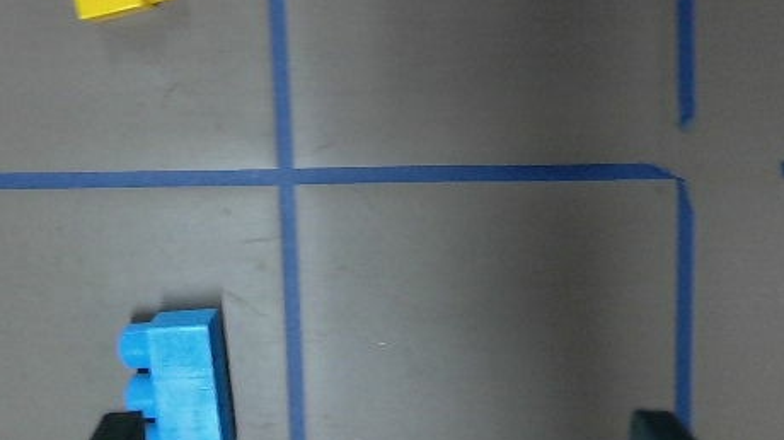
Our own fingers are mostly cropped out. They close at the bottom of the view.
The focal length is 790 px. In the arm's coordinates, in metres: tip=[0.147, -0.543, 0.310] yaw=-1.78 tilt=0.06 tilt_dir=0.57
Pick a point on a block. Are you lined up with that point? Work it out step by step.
Block: pixel (181, 391)
Spot straight below the gripper: (379, 198)
Error right in the image: about -0.119 m
Error up in the image: about -0.110 m
Image right, in the arm's axes = (cos(yaw), sin(yaw)) = (cos(-1.78), sin(-1.78)) = (-0.208, -0.978)
Image up, in the arm's axes = (-sin(yaw), cos(yaw)) = (0.978, -0.208)
Move = error right * image right + error up * image up = -0.119 * (-0.208, -0.978) + (-0.110) * (0.978, -0.208) = (-0.083, 0.139) m
Target = tip + move = (0.147, -0.543) + (-0.083, 0.139) = (0.064, -0.404) m
Distance to move = sqrt((-0.083)^2 + 0.139^2) = 0.162 m
Lined up (within 0.02 m)? 0.162 >= 0.02, so no
